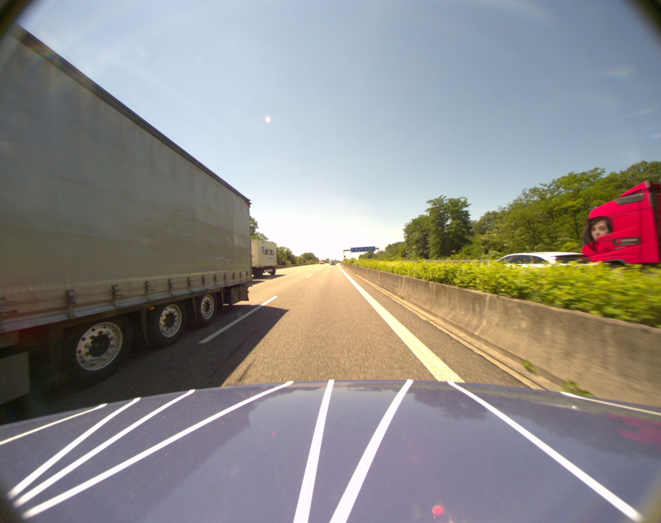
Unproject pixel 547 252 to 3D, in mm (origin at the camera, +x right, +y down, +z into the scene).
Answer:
(27534, -1519, 29596)

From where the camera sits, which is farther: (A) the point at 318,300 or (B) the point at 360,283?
(B) the point at 360,283

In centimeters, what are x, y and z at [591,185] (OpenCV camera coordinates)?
(3277, -984, 2929)

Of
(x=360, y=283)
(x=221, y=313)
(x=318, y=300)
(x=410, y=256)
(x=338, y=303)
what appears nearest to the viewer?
(x=221, y=313)

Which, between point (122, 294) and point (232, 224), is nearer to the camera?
point (122, 294)

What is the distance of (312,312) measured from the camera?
750cm

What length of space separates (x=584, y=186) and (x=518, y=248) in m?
11.2

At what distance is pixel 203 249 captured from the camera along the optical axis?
5522 millimetres

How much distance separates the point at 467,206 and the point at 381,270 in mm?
47589

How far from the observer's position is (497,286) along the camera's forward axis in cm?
412

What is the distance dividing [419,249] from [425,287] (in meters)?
66.3

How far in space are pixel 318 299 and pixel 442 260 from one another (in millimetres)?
44528

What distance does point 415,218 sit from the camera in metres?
68.7

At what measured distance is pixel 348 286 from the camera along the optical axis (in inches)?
568

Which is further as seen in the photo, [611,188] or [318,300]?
[611,188]

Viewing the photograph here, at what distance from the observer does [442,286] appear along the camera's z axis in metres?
6.42

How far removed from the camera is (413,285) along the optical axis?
7.97 meters

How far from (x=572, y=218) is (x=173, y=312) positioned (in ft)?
138

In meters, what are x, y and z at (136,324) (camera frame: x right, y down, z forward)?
(-3.27, 1.00, 3.88)

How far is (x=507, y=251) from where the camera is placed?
134 ft

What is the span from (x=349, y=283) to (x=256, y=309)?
9384mm

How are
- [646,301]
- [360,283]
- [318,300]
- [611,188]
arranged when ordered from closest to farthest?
[646,301] < [318,300] < [360,283] < [611,188]

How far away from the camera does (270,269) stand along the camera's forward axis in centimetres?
2759
